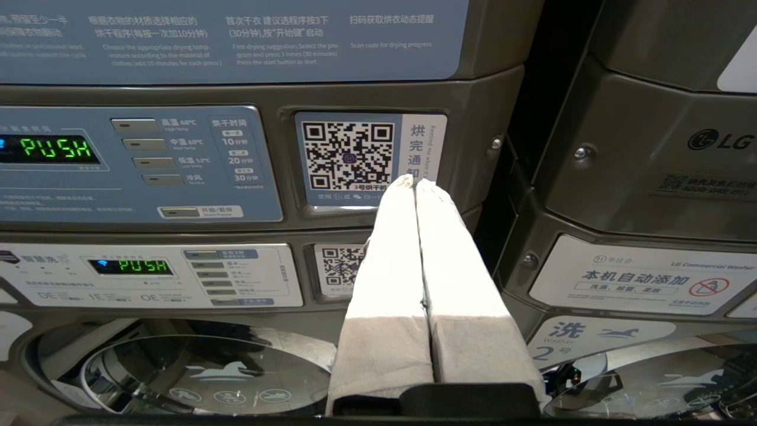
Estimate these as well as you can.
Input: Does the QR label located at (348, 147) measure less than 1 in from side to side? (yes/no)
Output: No
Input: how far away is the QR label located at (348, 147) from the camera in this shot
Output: About 265 mm
